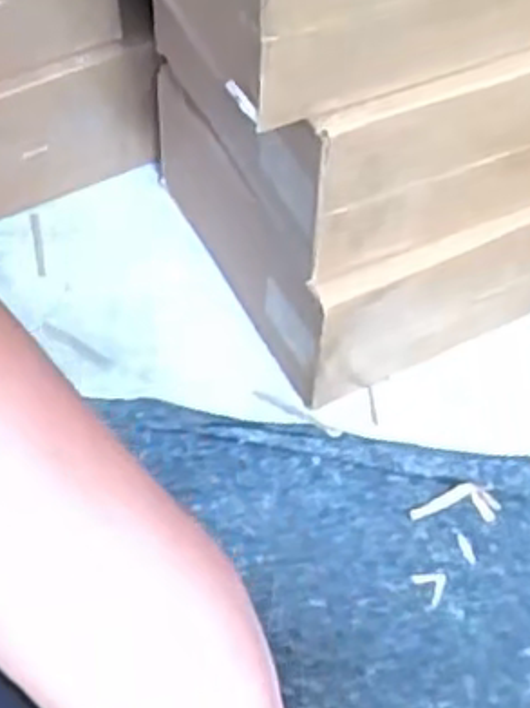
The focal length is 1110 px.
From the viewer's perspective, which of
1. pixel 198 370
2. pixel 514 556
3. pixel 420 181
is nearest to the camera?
pixel 420 181

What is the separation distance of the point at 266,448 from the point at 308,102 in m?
0.260

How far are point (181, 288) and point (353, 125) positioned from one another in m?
0.274

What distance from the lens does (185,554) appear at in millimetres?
281

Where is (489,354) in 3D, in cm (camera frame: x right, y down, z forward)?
(15.5, -0.1, 78.2)

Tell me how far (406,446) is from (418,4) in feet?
1.050

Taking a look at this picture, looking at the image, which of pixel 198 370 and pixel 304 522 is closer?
pixel 304 522

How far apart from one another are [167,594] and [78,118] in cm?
57.1

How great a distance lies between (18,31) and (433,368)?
360 millimetres

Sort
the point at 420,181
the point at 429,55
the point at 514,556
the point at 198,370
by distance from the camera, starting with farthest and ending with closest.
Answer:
the point at 198,370, the point at 514,556, the point at 420,181, the point at 429,55

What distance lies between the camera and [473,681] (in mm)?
665

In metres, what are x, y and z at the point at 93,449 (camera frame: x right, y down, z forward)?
(-0.043, 0.024, 0.279)

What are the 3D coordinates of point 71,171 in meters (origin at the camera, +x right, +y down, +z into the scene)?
(-0.145, -0.136, 0.813)

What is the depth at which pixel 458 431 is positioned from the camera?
2.478 ft

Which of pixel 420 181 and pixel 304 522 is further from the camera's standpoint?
pixel 304 522

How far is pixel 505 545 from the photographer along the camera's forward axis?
70.0 cm

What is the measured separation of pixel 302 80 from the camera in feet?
1.729

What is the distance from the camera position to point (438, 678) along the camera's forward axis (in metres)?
0.666

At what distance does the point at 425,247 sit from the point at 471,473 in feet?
0.513

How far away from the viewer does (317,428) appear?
74.0 centimetres

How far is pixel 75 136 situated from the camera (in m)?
0.794

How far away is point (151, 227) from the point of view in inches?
32.61
